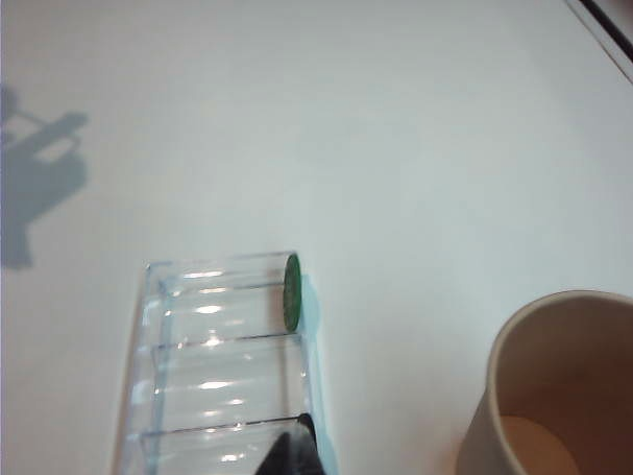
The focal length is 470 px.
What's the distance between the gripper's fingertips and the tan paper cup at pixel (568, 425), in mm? 156
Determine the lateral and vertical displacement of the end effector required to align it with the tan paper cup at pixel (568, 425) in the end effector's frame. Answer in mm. right 105, down 89
